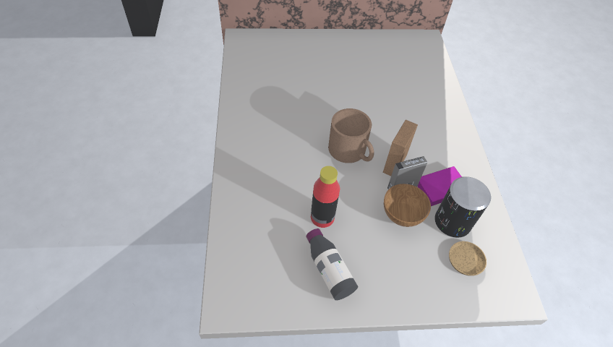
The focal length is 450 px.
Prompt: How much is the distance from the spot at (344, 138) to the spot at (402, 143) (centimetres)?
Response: approximately 11.7cm

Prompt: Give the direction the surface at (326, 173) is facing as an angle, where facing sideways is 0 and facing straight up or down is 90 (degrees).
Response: approximately 89 deg

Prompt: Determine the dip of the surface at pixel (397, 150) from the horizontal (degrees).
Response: approximately 90 deg

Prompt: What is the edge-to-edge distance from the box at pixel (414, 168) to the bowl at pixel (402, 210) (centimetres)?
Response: approximately 0.8cm

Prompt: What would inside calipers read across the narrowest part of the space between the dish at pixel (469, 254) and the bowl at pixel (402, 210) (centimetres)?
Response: approximately 7.1cm

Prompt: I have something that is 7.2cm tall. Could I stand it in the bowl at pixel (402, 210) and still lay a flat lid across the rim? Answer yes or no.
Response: no

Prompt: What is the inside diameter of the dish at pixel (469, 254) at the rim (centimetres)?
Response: approximately 6.7cm

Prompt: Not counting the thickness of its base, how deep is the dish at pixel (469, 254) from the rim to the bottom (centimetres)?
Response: approximately 0.8cm

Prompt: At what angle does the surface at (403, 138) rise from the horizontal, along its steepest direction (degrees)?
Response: approximately 1 deg

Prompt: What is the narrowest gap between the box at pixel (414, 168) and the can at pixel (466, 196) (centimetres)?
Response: approximately 6.7cm

